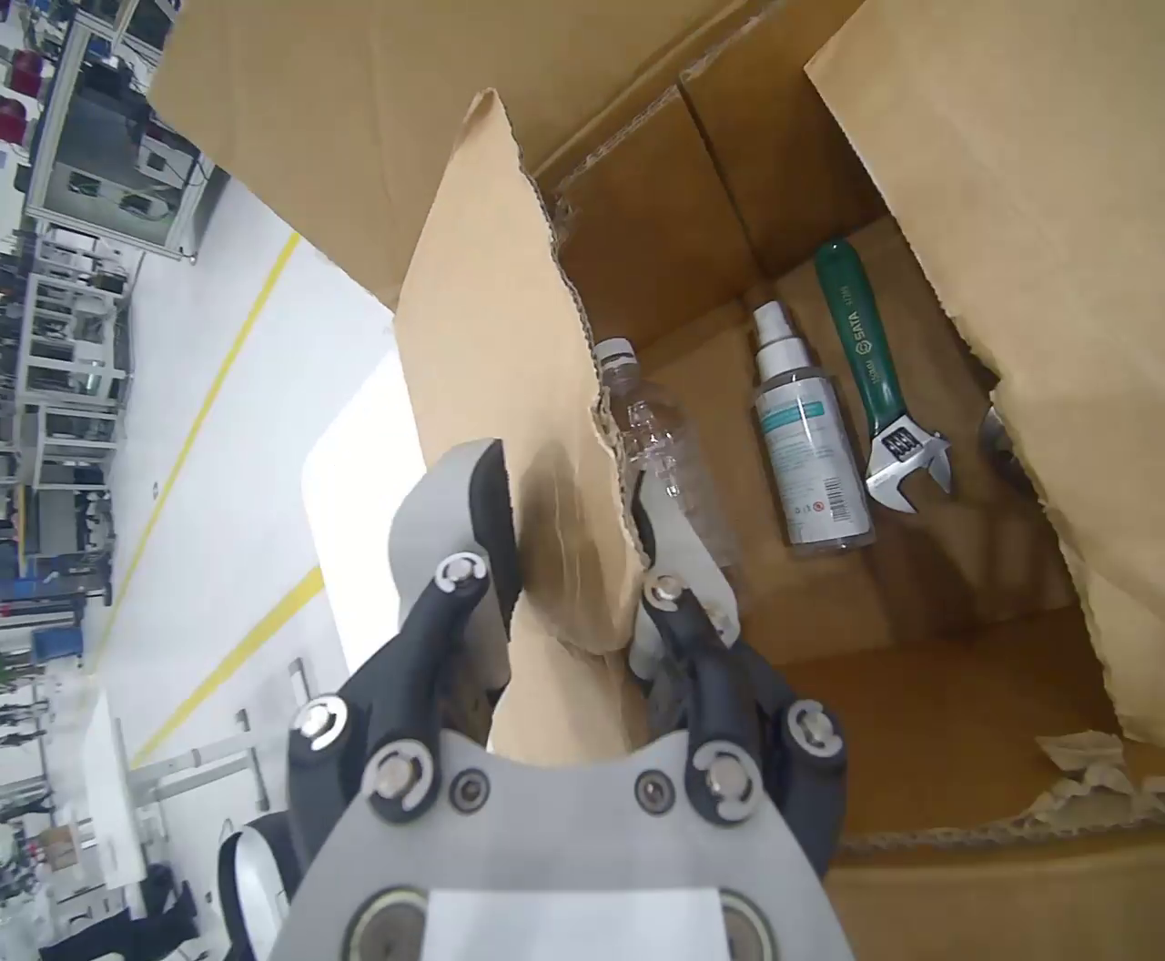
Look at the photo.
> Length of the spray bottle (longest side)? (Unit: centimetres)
13.9 cm
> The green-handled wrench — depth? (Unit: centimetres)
21.8 cm
